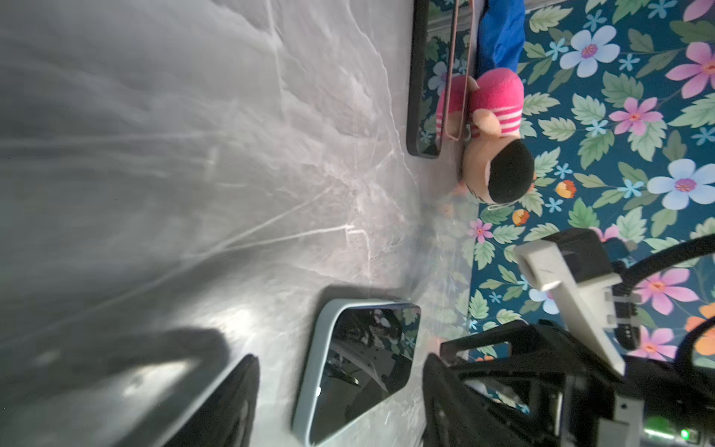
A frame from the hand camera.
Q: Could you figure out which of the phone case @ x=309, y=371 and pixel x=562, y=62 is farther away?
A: pixel x=562, y=62
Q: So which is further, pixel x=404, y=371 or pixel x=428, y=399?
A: pixel x=404, y=371
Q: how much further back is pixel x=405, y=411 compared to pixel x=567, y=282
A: 138 mm
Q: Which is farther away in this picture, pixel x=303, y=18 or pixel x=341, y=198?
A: pixel x=341, y=198
